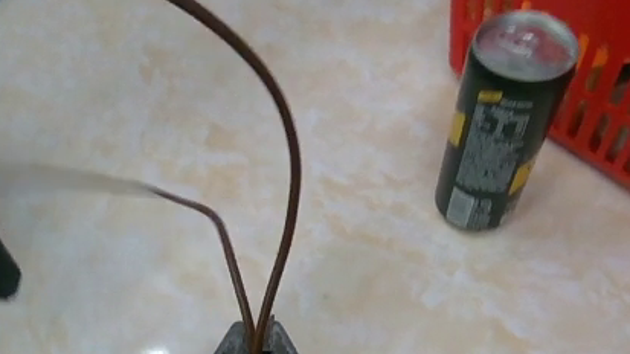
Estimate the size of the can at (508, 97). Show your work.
Real size ≈ 14.6 cm
Edges: (465, 229), (537, 13)
Size in the image = √((537 − 465)² + (229 − 13)²) = 228 px
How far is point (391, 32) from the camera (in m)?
0.545
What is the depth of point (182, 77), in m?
0.542
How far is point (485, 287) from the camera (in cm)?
40.9
